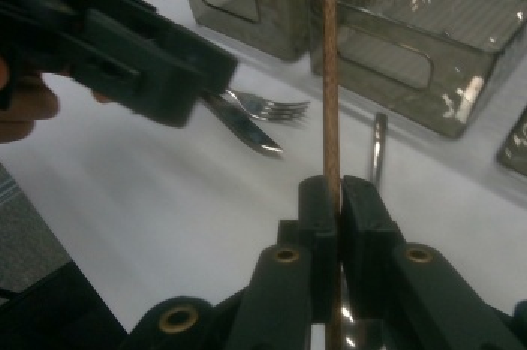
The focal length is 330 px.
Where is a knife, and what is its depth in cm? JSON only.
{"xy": [243, 130], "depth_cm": 26.6}
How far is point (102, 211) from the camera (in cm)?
23.1
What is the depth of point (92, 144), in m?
0.27
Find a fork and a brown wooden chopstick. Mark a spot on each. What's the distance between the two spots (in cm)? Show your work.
Fork: at (273, 109), depth ≈ 28.2 cm
Brown wooden chopstick: at (331, 88), depth ≈ 11.4 cm
Offset in the image plane ≈ 4.7 cm
Depth offset = 28.2 − 11.4 = 16.8 cm
Straight-line distance = √(offset in the image plane² + depth offset²) = √(4.7² + 16.8²) = 17.4 cm
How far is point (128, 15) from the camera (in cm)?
16.1
